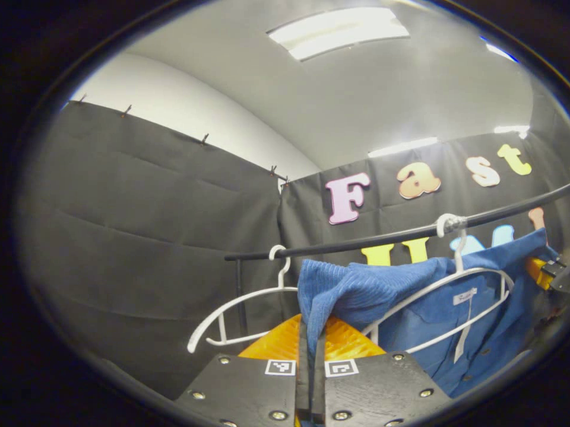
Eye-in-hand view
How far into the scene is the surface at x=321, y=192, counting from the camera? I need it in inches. 46.3
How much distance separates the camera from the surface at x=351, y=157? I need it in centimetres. 271.7
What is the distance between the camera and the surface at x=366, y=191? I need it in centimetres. 99.0
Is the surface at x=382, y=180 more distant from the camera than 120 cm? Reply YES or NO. NO
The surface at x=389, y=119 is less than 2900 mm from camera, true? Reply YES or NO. YES
